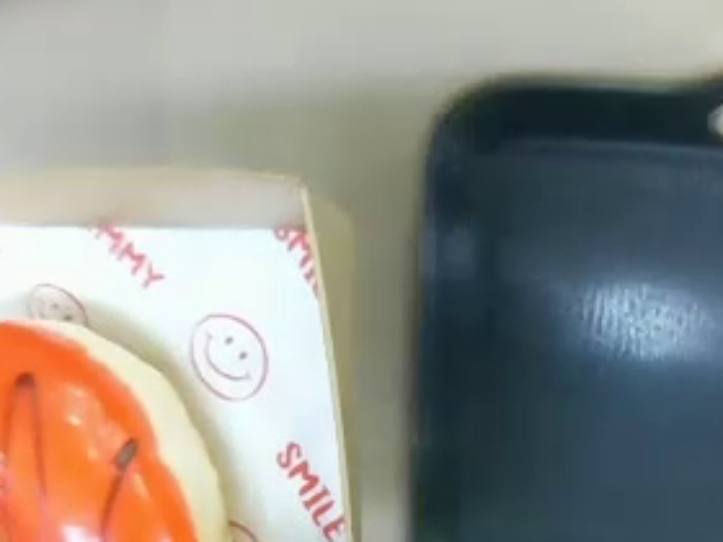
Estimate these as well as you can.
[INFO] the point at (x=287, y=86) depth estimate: 341 millimetres
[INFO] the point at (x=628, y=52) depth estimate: 324 millimetres
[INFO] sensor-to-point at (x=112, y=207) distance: 161 millimetres
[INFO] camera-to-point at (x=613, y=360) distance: 333 millimetres
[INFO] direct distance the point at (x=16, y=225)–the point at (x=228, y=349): 50 millimetres
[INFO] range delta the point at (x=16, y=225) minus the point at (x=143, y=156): -178 millimetres
